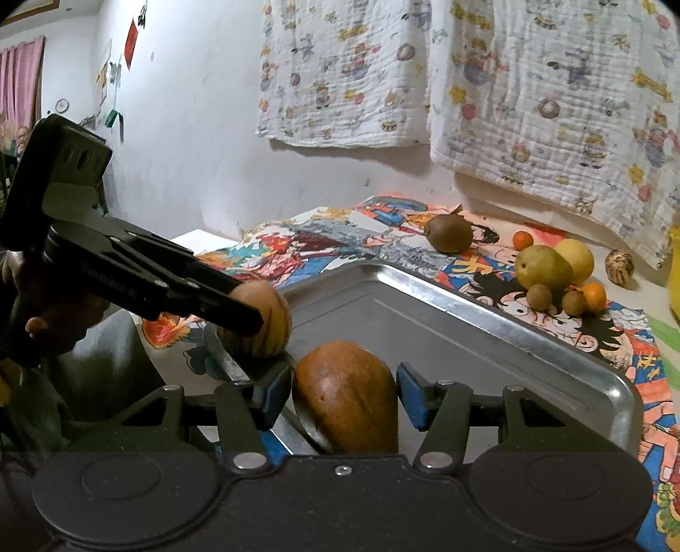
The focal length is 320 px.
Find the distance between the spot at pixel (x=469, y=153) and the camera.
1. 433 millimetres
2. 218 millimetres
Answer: 1
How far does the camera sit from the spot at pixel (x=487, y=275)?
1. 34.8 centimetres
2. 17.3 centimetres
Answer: 1
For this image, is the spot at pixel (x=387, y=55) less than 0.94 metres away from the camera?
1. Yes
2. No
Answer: 1
